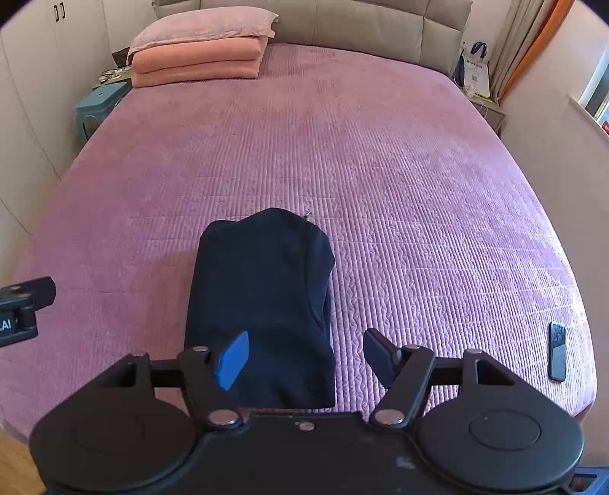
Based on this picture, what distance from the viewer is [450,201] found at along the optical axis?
77.7 cm

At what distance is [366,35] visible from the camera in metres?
1.279

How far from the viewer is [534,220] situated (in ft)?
2.664

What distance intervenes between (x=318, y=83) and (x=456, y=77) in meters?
1.325

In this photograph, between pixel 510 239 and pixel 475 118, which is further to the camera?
pixel 475 118

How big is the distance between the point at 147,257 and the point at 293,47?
1491 mm

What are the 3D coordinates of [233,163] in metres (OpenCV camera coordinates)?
(-0.210, -0.294, 0.750)

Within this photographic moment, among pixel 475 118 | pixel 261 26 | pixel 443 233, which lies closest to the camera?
pixel 443 233

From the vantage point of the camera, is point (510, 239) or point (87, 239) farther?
point (510, 239)

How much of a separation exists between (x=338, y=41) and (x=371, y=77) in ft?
1.476

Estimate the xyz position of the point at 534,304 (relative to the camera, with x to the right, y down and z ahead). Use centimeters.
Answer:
(66.6, 11.0, 63.1)

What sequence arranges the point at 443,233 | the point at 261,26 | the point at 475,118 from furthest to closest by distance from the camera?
the point at 475,118 → the point at 261,26 → the point at 443,233

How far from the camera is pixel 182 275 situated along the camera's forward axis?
57.1cm

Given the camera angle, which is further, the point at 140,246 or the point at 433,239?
the point at 433,239

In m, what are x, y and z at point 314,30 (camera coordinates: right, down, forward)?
(0.040, -1.395, 1.250)

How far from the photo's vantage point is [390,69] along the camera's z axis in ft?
4.186

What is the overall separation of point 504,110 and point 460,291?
75.91 inches

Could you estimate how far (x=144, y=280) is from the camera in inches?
21.82

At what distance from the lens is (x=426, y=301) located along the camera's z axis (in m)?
0.604

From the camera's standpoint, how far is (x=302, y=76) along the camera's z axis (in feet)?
3.582

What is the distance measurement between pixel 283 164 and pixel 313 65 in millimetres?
843

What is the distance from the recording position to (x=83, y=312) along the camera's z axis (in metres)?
0.494

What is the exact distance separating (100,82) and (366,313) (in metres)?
2.163
